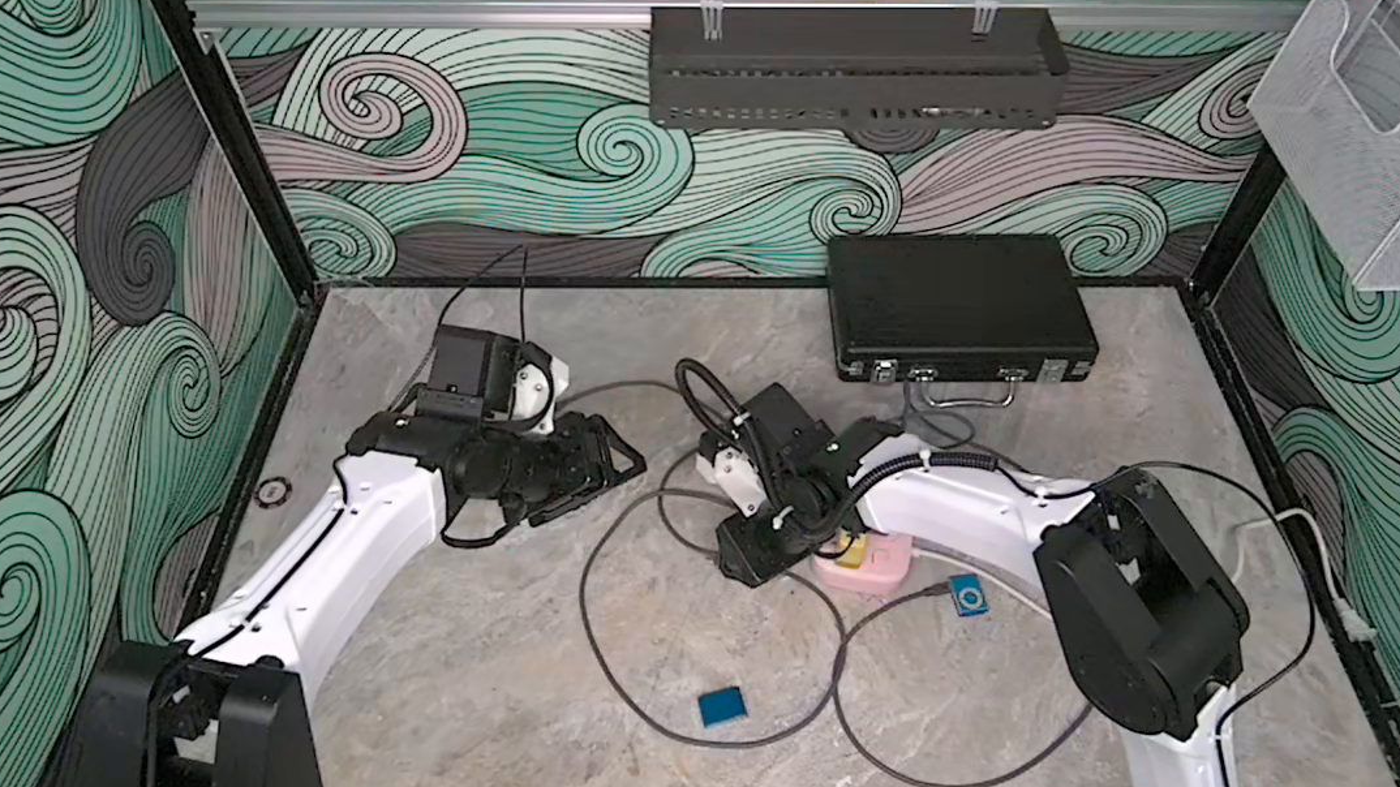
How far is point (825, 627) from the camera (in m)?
0.936
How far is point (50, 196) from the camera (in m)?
0.805
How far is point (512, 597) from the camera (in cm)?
95.7
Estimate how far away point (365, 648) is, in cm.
92.1
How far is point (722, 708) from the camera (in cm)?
87.8
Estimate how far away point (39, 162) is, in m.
0.794
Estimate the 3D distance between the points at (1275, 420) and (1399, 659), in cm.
30.3
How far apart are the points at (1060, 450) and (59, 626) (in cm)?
100.0
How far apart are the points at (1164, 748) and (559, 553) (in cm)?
60.9
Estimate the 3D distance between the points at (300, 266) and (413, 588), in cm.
50.2
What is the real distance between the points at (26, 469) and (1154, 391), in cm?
114.8
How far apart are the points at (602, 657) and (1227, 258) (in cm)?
91.9
